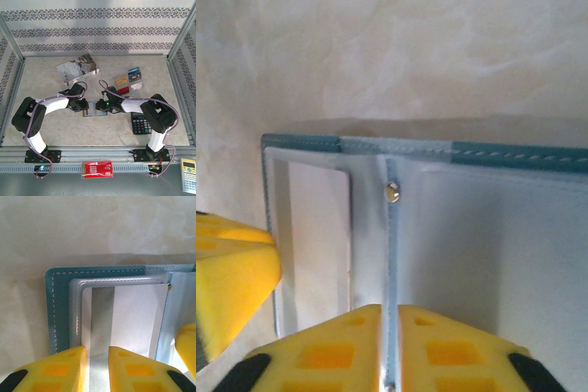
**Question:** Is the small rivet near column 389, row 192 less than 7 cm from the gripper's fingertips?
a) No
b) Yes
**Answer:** b

